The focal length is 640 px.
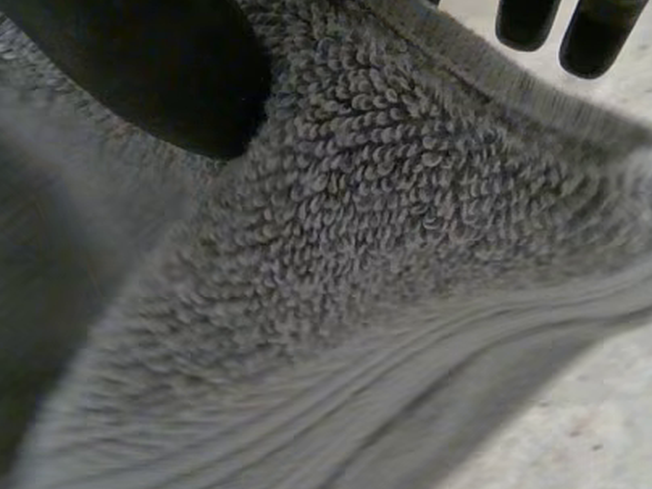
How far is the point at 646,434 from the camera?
1.816 ft

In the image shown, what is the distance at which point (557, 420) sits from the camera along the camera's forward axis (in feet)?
1.91

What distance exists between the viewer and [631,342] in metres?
0.60

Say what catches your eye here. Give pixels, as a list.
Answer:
- towel [362,252]

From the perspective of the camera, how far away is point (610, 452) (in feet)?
1.82

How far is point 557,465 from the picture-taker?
56.3 cm
